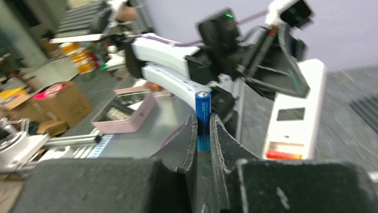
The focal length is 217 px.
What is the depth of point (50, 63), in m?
4.924
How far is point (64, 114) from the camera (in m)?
2.330
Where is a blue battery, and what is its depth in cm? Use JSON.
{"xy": [202, 115], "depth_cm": 13.6}
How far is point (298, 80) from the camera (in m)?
0.255
